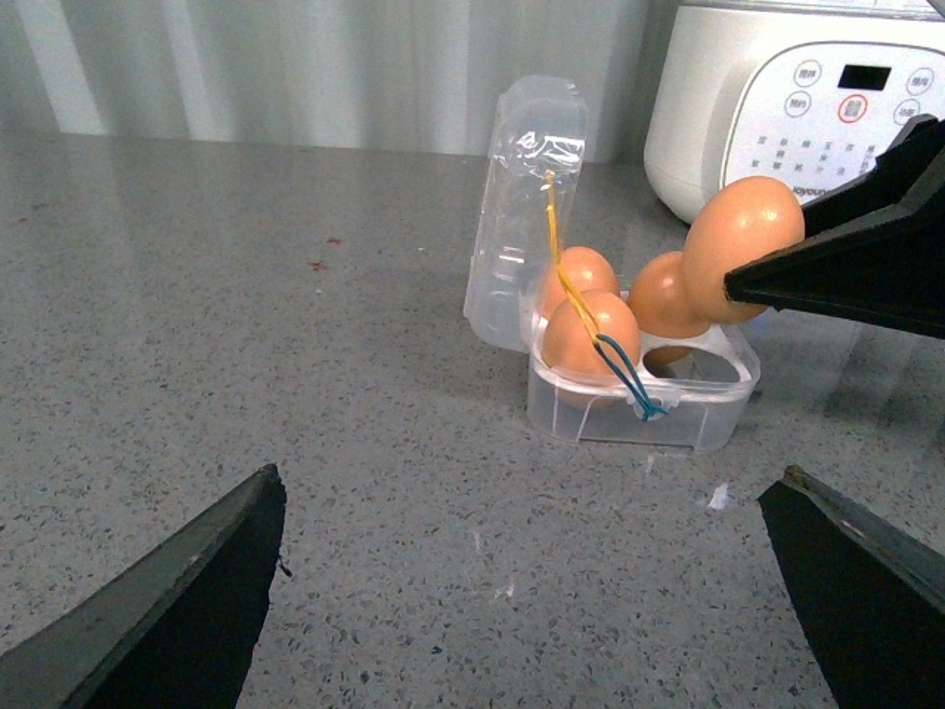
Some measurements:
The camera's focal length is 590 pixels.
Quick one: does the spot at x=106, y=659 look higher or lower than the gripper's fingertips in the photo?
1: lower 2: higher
1
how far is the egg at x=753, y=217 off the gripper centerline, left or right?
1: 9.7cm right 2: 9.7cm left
1
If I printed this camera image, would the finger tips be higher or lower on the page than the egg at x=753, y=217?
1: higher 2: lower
2
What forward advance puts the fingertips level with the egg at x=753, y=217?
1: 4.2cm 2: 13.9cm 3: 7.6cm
2
